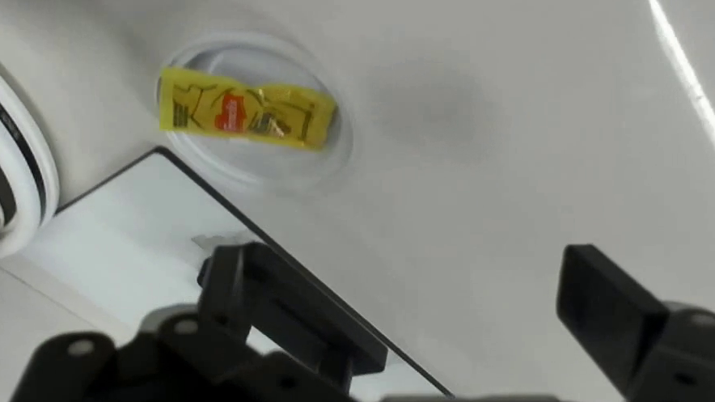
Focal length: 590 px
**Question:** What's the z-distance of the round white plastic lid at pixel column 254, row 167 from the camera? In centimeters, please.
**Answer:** The depth is 30.6 cm.

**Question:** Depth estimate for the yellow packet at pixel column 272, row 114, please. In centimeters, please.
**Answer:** The yellow packet at pixel column 272, row 114 sits about 22.3 cm away.

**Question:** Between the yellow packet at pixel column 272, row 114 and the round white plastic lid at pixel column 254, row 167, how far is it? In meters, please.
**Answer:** It comes to 0.086 m.

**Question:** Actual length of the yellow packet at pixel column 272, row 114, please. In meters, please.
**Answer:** close to 0.067 m

